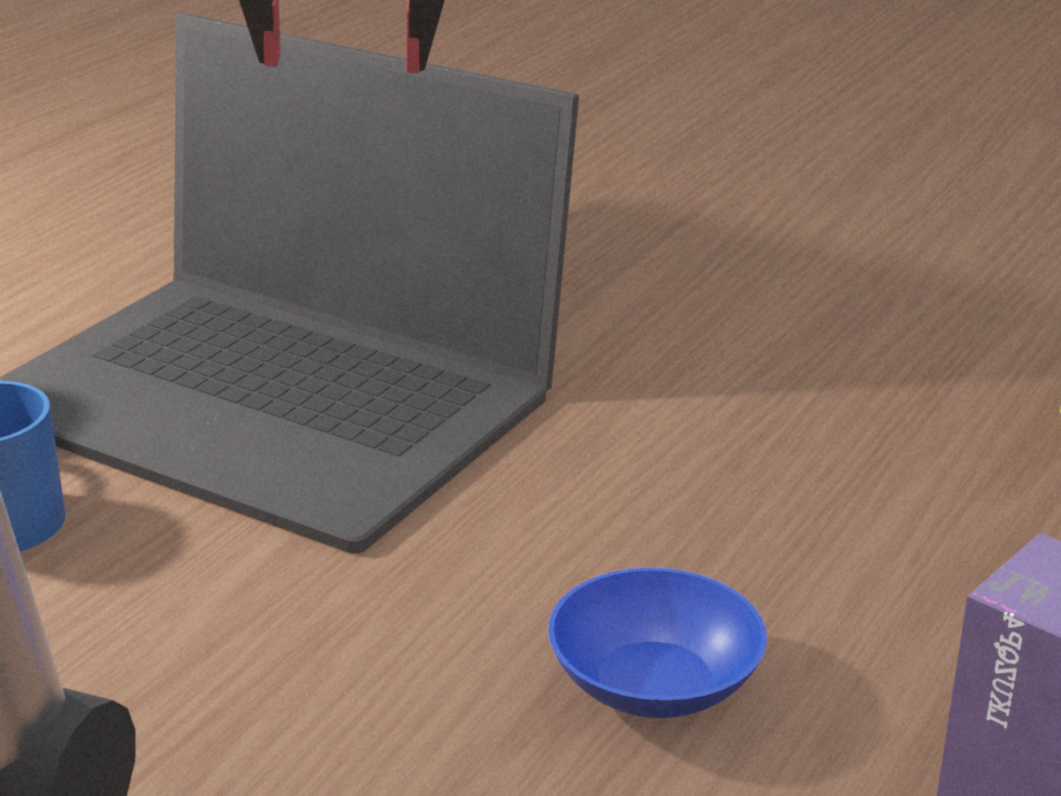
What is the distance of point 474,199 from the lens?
120.6 centimetres

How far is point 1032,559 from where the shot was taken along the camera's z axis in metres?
0.692

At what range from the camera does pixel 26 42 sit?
1.903 metres

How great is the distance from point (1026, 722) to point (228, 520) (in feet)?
1.859

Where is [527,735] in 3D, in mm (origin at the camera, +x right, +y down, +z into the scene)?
(-2, 175, 922)

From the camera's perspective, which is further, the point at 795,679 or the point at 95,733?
the point at 795,679

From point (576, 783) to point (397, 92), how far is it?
1.733ft

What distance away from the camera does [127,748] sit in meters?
0.730

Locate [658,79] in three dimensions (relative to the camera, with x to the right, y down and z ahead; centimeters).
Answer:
(13.0, -32.5, 180.9)

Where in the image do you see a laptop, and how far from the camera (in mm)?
(331, 287), 1291 mm

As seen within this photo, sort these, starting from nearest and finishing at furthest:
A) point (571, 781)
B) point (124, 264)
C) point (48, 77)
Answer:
point (571, 781) → point (124, 264) → point (48, 77)

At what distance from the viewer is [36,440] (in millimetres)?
1047

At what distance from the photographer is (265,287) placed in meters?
1.323

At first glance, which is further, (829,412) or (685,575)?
(829,412)

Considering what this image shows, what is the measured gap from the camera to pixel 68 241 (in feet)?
4.779

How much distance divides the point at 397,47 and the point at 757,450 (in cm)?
88.0

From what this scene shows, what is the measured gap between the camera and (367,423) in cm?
117.6

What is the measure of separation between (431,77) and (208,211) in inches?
9.18
